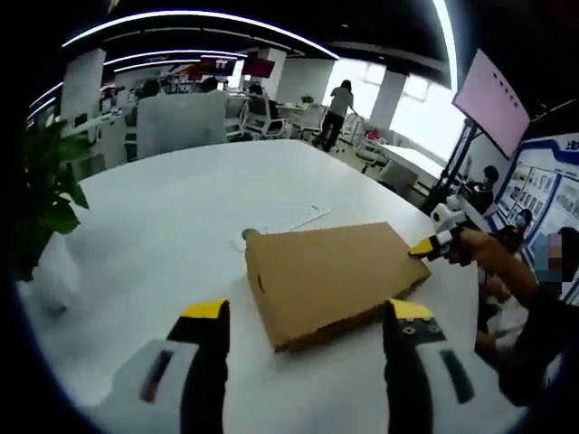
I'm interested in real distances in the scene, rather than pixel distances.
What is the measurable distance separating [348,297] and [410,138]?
192.61 inches

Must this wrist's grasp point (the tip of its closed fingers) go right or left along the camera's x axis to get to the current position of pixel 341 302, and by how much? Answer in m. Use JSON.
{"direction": "right", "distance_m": 0.056}

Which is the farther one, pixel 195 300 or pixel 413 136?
pixel 413 136

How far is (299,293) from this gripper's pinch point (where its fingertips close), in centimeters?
11.7

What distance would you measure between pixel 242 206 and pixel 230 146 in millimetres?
497

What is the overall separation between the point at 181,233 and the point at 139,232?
0.11m

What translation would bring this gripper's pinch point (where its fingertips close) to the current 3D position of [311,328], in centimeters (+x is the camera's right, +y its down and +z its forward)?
(1.4, 7.6, 7.1)

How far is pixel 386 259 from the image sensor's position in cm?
32.3

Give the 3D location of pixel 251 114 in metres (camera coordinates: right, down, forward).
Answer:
(-0.726, -1.508, 2.376)

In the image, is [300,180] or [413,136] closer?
[300,180]

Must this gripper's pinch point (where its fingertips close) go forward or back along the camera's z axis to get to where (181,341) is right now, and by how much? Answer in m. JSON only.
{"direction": "back", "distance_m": 0.067}

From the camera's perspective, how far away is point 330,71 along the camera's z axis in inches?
166.51

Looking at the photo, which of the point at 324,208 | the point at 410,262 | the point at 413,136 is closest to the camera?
the point at 410,262

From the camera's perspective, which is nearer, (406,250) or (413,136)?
(406,250)

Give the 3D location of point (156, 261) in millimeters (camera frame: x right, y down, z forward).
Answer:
(-284, 83, 286)

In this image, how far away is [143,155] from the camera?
629 mm

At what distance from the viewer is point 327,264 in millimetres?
284

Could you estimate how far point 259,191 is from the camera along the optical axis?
0.57 m

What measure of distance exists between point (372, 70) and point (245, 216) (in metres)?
5.47

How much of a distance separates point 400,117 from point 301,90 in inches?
122.92

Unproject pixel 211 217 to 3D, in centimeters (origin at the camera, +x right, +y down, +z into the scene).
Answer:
(-21.9, -0.5, 42.6)

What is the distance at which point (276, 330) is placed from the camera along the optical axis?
0.624 ft

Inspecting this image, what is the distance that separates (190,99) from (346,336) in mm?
1102

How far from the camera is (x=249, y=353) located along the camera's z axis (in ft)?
0.73

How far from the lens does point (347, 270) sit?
28.2 cm

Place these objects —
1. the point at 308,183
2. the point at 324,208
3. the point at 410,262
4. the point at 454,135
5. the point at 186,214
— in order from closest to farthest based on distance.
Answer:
the point at 410,262
the point at 186,214
the point at 324,208
the point at 308,183
the point at 454,135

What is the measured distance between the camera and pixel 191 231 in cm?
37.5
